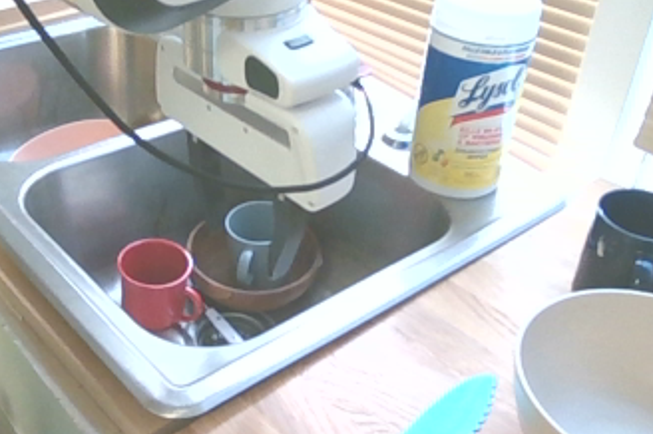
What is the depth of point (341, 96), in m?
0.517
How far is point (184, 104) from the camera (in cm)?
62.3
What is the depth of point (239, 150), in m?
0.582
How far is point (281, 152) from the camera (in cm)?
54.0
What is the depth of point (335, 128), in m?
0.511
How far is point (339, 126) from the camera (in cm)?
51.3
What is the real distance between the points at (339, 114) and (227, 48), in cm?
8.4
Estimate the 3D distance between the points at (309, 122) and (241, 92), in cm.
6.7
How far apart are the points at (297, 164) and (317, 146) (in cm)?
2.7
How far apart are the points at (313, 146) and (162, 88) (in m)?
0.185
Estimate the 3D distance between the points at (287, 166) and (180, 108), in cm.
13.2
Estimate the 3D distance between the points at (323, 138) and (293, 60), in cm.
5.3
